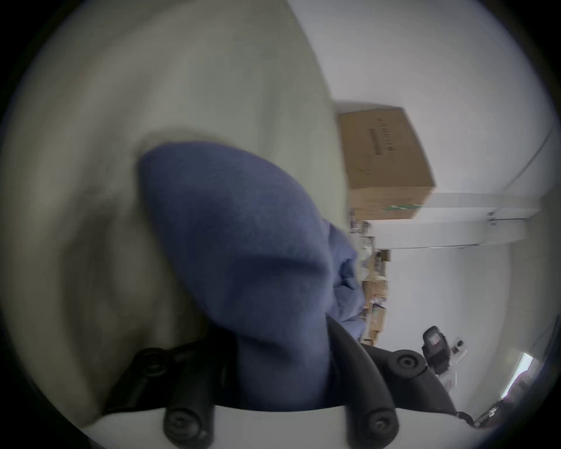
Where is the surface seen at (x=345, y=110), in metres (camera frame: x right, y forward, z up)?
(0.438, 0.898, 0.775)

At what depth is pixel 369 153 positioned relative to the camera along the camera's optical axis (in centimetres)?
77.3

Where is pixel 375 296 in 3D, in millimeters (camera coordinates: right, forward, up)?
(1483, 2167, -1109)

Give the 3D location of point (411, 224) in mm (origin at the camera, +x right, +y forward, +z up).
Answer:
(2497, 2538, 16)

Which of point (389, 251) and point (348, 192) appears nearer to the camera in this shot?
point (348, 192)

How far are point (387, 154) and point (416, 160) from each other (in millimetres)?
171

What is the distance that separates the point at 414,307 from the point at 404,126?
3085 mm

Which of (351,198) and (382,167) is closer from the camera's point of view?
(382,167)

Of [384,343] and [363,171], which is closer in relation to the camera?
[363,171]

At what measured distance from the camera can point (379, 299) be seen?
7.072 ft

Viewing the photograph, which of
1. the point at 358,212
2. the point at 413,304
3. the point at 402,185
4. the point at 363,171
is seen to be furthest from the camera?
the point at 413,304

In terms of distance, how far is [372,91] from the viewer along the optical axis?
0.685m

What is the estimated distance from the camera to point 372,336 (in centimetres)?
213.3

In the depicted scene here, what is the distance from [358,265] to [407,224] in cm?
278.1

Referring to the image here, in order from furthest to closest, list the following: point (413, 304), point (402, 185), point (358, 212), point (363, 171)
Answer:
1. point (413, 304)
2. point (358, 212)
3. point (363, 171)
4. point (402, 185)

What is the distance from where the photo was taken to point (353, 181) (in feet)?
2.554

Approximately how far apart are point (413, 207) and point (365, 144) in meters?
0.506

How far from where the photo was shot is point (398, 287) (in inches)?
94.82

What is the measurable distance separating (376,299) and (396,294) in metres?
0.656

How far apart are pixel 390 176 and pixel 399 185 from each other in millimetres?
68

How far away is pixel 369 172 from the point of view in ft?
2.471

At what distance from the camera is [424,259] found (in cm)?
230.2

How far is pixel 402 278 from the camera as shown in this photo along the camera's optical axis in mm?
2420
